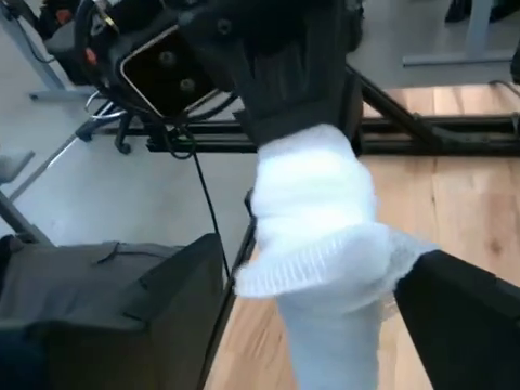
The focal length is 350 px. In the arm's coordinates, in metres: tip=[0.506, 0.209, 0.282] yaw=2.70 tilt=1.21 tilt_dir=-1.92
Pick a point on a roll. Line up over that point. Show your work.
Roll: pixel (314, 200)
Spot straight below the gripper: (308, 251)
Offset right in the image: about 0.005 m
Offset up in the image: about 0.001 m
Image right, in the arm's axes = (cos(yaw), sin(yaw)) = (cos(2.70), sin(2.70)) = (-0.904, 0.427)
Image up, in the arm's axes = (-sin(yaw), cos(yaw)) = (-0.427, -0.904)
Move = offset right * image right + offset up * image up = 0.005 * (-0.904, 0.427) + 0.001 * (-0.427, -0.904) = (-0.005, 0.001) m
Goal = tip + move = (0.506, 0.209) + (-0.005, 0.001) = (0.501, 0.210) m
Length of the move = sqrt((-0.005)^2 + 0.001^2) = 0.005 m
Lined up already (within 0.02 m)? 0.005 < 0.02, so yes
